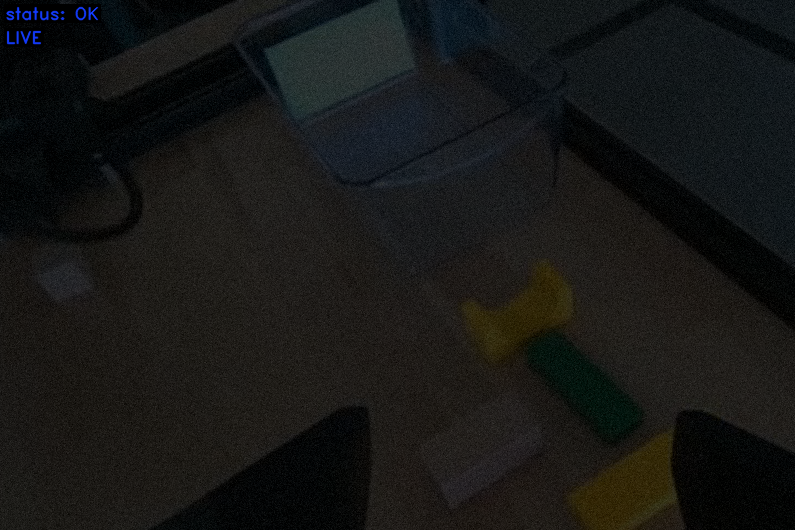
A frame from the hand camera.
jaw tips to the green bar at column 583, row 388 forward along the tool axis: 26 centimeters
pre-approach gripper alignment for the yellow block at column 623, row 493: 7 centimeters to the right and 14 centimeters down
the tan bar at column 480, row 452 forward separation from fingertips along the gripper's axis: 22 centimeters
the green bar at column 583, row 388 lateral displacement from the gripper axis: 6 centimeters to the right
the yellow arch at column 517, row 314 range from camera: 43 centimeters
